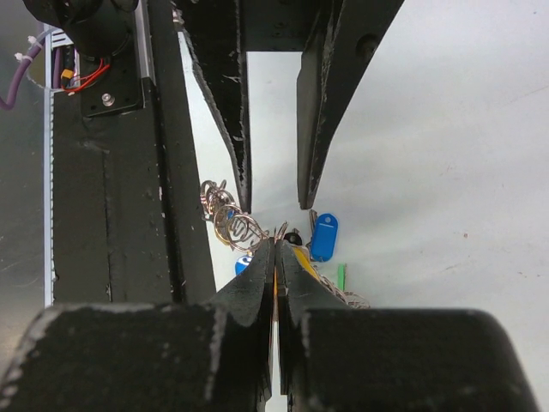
Q1. To end up at the small screw seen at 107,99, should the blue key seen at 324,235 be nudged left or right?
A1. Left.

Q2. Down or up in the picture: which way must the small screw seen at 107,99 go to end up at the blue key seen at 324,235?
A2. Down.

Q3. I need to know whether the blue key seen at 324,235 is narrow enough for fingers that open to 10 millimetres. Is it?
A3. No.

